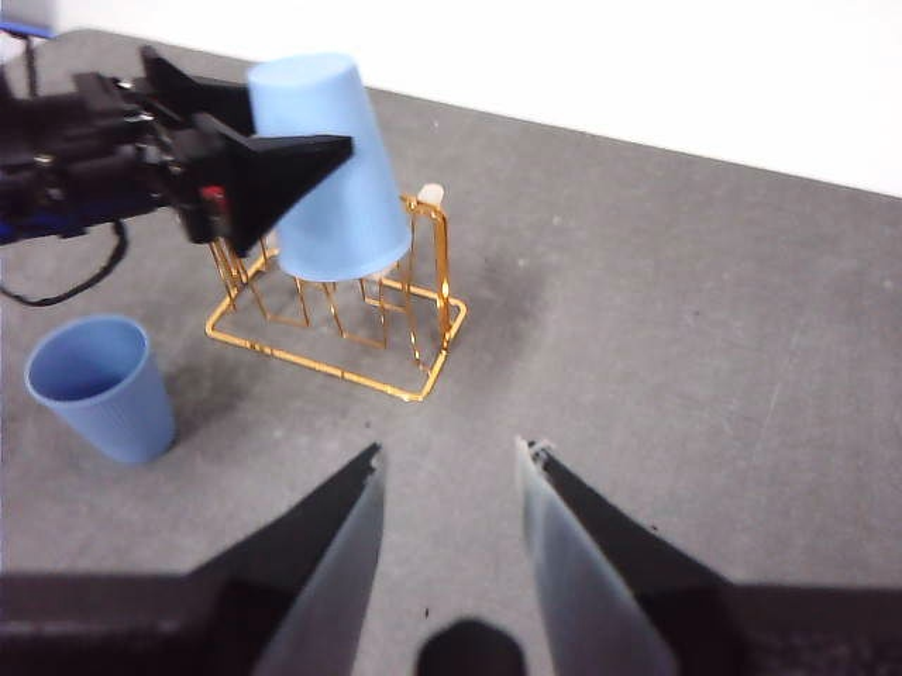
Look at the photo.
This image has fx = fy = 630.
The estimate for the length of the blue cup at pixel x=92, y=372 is 4.5 inches.
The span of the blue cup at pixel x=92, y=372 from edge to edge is 3.2 inches.
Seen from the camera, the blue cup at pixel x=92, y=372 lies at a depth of 19.7 inches.
